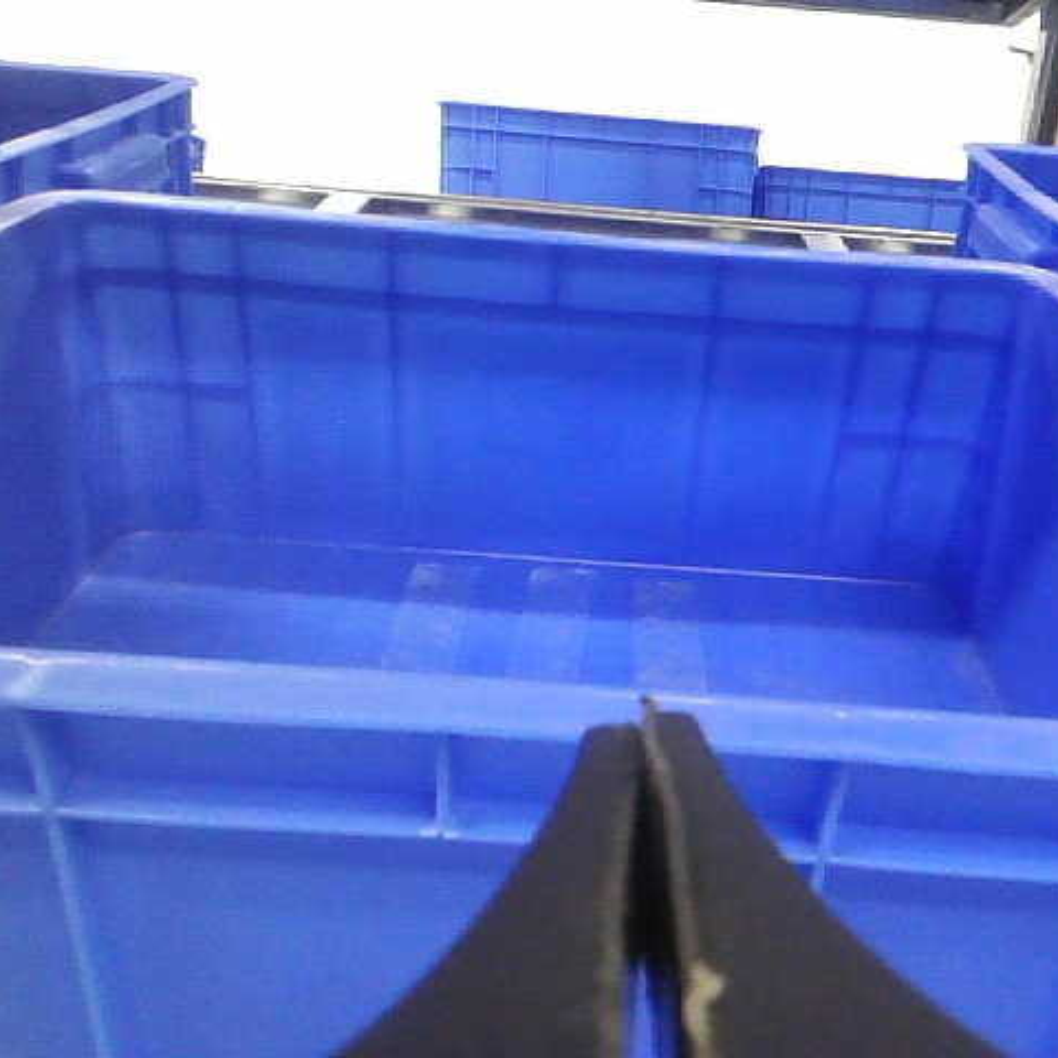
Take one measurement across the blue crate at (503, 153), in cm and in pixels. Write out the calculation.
Real size ≈ 32.9 cm
Opposite edges: (442, 147), (754, 172)
Size in pixels = √((754 − 442)² + (172 − 147)²) = 313 px
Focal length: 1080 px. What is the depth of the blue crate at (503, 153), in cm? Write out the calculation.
Depth = focal length × real size ÷ size in pixels = 1080 × 32.9 ÷ 313 = 113.5 cm
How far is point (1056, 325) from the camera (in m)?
0.41
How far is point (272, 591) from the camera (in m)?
0.46
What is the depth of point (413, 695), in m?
0.18
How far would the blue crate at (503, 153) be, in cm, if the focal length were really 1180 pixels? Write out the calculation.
Depth = focal length × real size ÷ size in pixels = 1180 × 32.9 ÷ 313 = 124.0 cm
